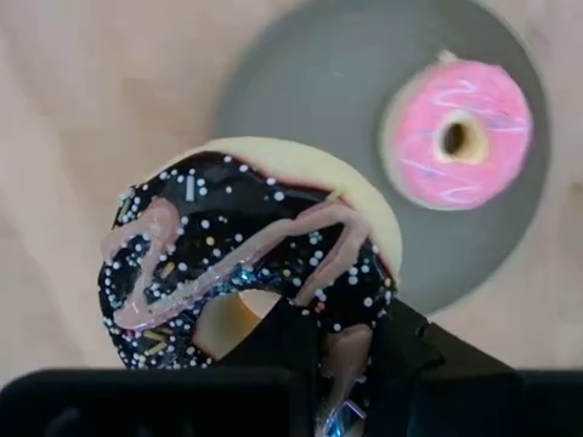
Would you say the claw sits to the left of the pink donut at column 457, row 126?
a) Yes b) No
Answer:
a
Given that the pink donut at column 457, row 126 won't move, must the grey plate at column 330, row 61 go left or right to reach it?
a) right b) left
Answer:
a
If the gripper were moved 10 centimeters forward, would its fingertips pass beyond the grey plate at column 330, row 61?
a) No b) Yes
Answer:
a
